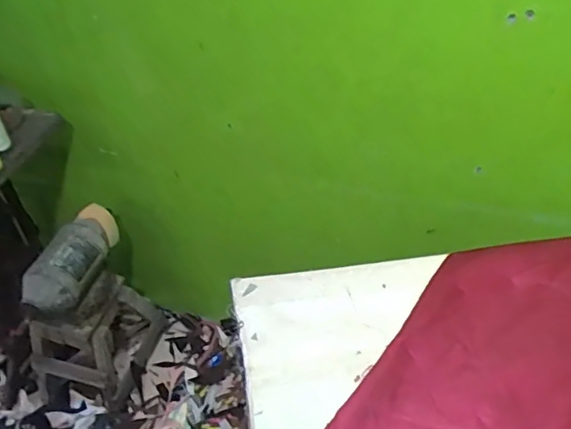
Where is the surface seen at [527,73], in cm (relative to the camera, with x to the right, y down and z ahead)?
(41.0, -23.8, 91.6)

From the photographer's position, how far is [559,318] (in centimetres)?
74.8

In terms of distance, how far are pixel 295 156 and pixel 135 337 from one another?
81.9 centimetres

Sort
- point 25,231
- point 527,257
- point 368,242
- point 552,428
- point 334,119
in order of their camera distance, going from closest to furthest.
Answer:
point 552,428, point 527,257, point 334,119, point 368,242, point 25,231

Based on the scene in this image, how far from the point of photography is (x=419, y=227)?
1.20 metres

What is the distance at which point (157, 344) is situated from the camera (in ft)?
5.29

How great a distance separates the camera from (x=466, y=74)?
948 millimetres

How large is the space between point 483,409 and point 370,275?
0.24 metres

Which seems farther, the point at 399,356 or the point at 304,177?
the point at 304,177

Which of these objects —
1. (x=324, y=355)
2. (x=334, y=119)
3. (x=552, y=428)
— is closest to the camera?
(x=552, y=428)

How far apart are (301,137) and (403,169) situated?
0.23 m

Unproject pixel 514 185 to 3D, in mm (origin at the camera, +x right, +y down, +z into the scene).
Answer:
(453, -58, 1073)

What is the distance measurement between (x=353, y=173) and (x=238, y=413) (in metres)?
0.71

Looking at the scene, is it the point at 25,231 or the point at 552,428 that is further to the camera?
the point at 25,231

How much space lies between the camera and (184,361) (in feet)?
5.08

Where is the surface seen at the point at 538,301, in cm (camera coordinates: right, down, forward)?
(36.1, 12.4, 77.4)

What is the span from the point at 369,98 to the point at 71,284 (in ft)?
2.38

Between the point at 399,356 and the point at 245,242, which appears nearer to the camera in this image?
the point at 399,356

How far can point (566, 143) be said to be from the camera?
3.221 feet

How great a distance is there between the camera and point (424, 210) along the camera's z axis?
1.18 metres

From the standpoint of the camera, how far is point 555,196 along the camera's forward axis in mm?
1056

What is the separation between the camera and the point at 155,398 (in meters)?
1.45

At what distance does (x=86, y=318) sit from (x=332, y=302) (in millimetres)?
699
